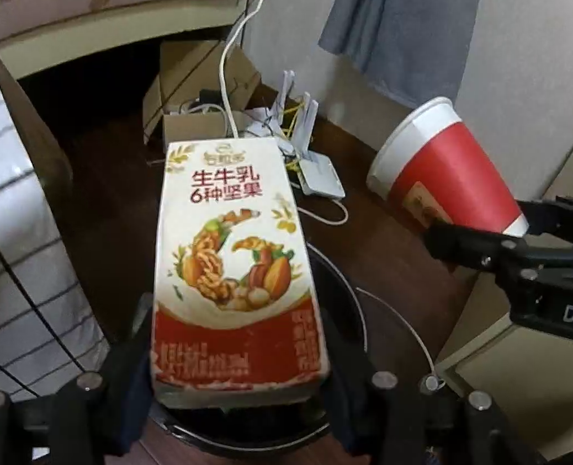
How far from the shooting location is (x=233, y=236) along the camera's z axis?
114 mm

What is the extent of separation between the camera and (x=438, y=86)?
0.506 metres

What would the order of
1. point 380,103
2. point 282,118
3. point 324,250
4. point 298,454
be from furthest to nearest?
point 282,118 → point 380,103 → point 324,250 → point 298,454

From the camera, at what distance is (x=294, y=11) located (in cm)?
78.0

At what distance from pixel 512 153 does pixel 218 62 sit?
2.686ft

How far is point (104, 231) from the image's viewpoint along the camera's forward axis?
0.607 meters

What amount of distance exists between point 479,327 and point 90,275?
70.6 cm

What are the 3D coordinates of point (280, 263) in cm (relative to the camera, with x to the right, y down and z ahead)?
(-0.2, 1.0, 10.9)

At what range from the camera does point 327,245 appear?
0.712 m

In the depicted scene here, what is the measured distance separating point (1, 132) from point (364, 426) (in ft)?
0.612

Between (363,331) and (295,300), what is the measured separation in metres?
0.242

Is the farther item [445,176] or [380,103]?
[380,103]

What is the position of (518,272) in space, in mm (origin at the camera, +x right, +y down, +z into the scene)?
(90, 15, 107)

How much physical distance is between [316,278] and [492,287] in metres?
0.454

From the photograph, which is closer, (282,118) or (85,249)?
(85,249)

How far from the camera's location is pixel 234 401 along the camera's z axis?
0.088 metres

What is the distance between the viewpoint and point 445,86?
1.655 feet

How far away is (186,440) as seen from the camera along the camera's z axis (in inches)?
8.65

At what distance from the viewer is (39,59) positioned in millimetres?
485

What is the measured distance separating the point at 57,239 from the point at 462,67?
622 millimetres

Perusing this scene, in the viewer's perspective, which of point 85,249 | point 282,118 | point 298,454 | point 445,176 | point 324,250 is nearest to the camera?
point 445,176

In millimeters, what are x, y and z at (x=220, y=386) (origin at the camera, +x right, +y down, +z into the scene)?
(-17, 42, 83)

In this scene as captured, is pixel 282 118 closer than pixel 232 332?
No
